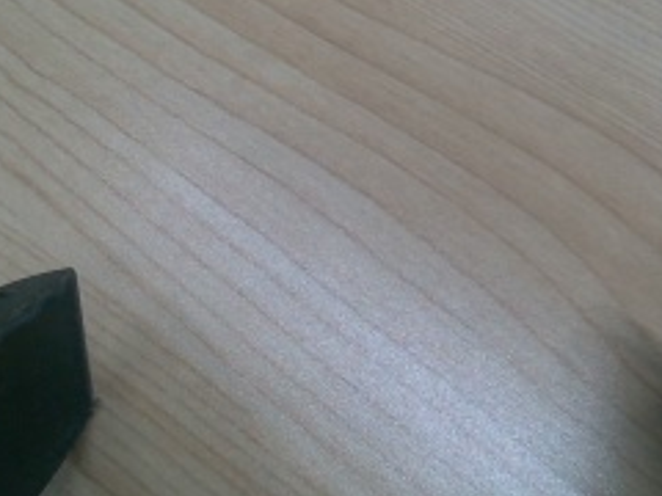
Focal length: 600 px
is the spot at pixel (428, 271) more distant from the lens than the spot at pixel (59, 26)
no
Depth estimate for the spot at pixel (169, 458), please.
Maybe 3.7 inches.
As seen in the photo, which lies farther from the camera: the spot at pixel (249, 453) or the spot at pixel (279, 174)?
The spot at pixel (279, 174) is the farther one.
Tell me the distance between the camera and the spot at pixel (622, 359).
Around 4.0 inches.
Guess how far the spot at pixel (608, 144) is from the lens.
4.7 inches.
